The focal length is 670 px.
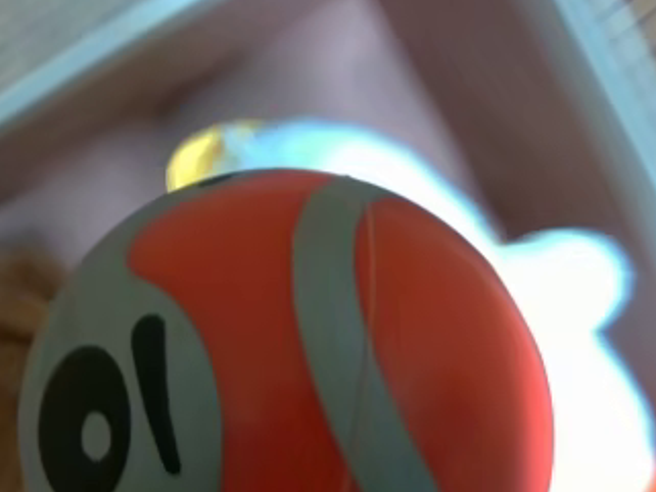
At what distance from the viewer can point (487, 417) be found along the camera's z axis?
64mm

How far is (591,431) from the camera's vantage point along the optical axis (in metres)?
0.144

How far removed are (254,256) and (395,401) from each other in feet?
0.065

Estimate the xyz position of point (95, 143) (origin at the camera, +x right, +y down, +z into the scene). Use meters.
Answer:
(-0.067, -0.029, 0.187)

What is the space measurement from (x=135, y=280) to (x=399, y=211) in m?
0.029

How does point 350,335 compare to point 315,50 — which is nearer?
point 350,335

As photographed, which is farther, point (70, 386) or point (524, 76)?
point (524, 76)

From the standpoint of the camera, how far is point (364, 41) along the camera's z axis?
0.199 m

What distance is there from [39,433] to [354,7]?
162 mm

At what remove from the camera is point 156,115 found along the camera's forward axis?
0.623 feet

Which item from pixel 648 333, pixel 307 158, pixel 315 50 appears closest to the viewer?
pixel 307 158

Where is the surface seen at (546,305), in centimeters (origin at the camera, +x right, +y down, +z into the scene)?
(4.4, 1.2, 13.6)

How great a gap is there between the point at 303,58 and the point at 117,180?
65 mm

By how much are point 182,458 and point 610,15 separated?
8.06 inches

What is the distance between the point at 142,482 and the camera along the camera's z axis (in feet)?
0.199

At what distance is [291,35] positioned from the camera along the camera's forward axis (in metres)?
0.195

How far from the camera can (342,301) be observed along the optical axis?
0.064 metres

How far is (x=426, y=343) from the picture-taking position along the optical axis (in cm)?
6.4

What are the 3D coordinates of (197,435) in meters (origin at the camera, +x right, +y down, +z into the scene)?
(-0.012, 0.018, 0.060)

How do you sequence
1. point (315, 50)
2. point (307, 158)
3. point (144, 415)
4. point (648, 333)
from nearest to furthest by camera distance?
1. point (144, 415)
2. point (307, 158)
3. point (648, 333)
4. point (315, 50)

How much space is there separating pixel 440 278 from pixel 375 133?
0.137 m

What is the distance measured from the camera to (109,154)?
0.189 meters

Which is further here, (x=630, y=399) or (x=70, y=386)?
(x=630, y=399)
